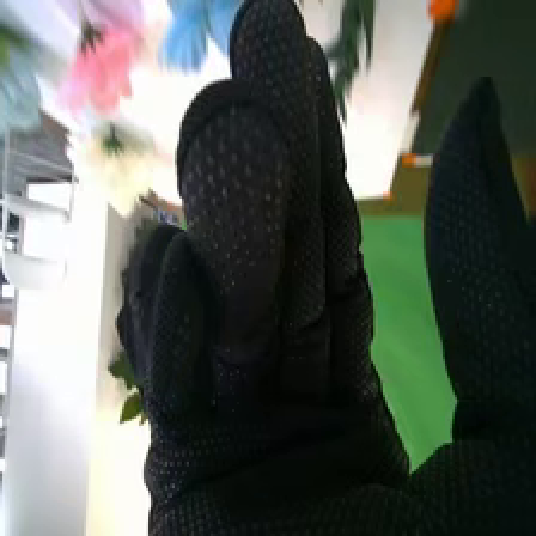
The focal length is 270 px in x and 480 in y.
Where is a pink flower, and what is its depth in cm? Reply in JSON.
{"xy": [99, 75], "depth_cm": 14.1}
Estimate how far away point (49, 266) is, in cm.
239.2
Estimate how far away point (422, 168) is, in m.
0.26
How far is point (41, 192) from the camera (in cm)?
274.8
